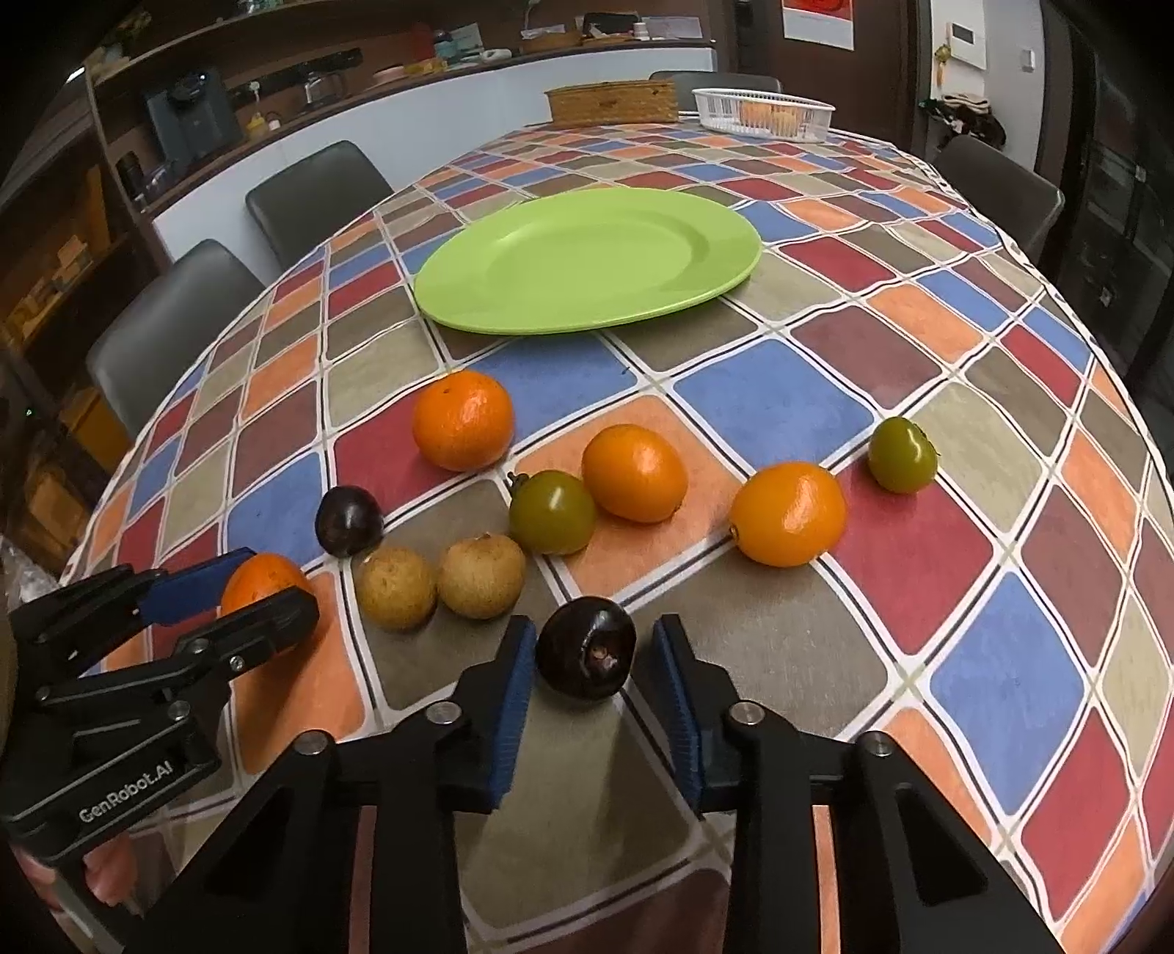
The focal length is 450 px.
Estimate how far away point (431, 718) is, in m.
0.074
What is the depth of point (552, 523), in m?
0.135
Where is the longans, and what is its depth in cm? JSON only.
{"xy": [396, 588], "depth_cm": 12.6}
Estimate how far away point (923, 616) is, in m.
0.118
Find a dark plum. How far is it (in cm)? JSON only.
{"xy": [585, 646], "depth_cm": 11.2}
